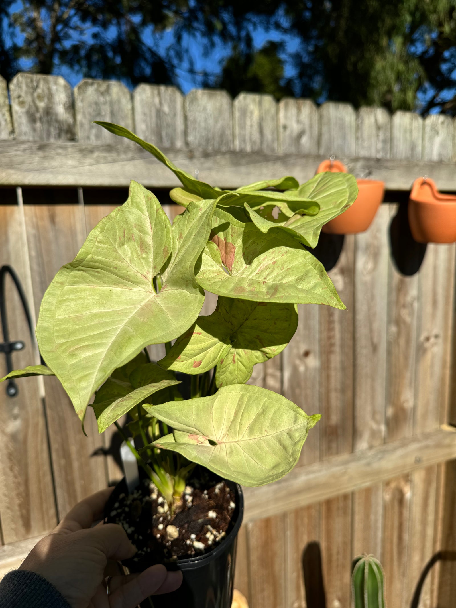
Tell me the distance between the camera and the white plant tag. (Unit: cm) 52.4 centimeters.
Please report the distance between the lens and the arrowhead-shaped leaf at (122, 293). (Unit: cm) 36.1 centimeters.
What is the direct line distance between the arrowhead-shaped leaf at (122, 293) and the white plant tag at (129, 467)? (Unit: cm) 24.7 centimeters.
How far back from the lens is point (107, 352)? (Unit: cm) 31.3 centimeters.
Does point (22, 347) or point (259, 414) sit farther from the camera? Point (22, 347).
